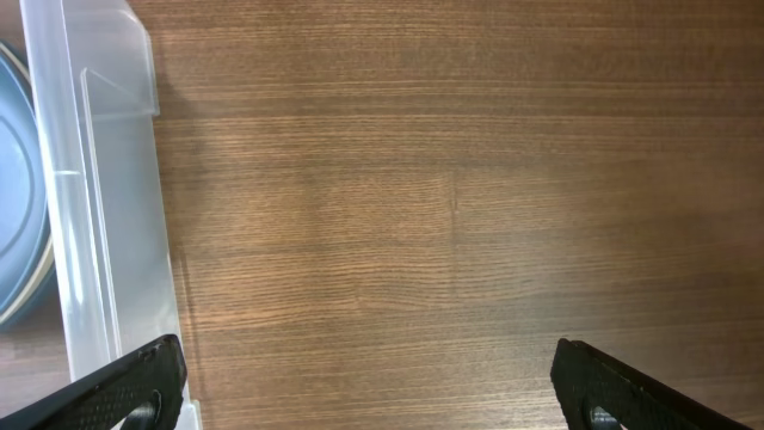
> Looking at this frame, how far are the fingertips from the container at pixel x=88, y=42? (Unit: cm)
18.0 centimetres.
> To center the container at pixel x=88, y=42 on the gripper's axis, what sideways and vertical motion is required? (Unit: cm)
Left: 12.6 centimetres, then up: 7.0 centimetres.
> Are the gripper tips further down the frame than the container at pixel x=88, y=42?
Yes.
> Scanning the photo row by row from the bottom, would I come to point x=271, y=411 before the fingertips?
Yes.
